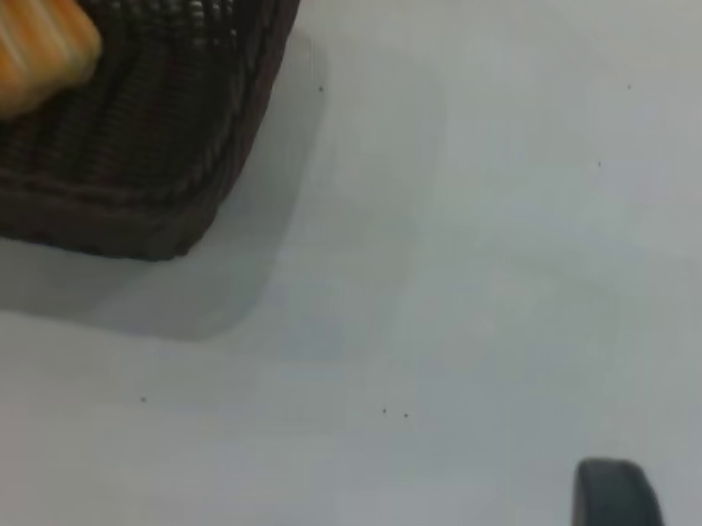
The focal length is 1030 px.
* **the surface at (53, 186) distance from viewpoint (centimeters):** 40.0
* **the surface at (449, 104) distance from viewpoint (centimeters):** 55.1
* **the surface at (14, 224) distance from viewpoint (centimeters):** 46.9
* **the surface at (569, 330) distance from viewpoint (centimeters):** 48.0
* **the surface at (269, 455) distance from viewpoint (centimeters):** 44.6
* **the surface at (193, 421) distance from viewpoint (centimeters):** 45.4
